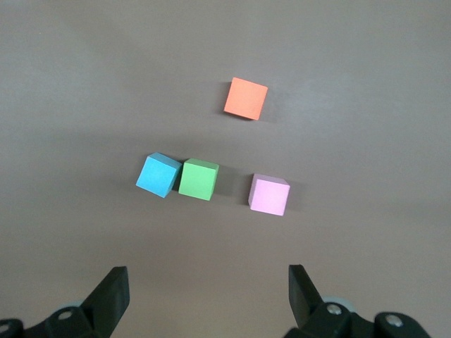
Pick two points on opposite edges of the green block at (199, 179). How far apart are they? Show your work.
Actual span ≈ 6.4 cm
Edge pixels: (181, 175), (215, 183)
Apparent span = sqrt((215 - 181)^2 + (183 - 175)^2) = 35 px
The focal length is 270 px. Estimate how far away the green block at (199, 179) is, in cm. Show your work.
Depth = focal length * actual span / apparent span = 270 * 6.4 / 35 = 49.4 cm
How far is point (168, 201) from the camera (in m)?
0.57
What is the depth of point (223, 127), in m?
0.54
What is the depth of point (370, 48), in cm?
50.6
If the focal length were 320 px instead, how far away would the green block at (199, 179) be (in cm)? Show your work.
Depth = focal length * actual span / apparent span = 320 * 6.4 / 35 = 58.5 cm
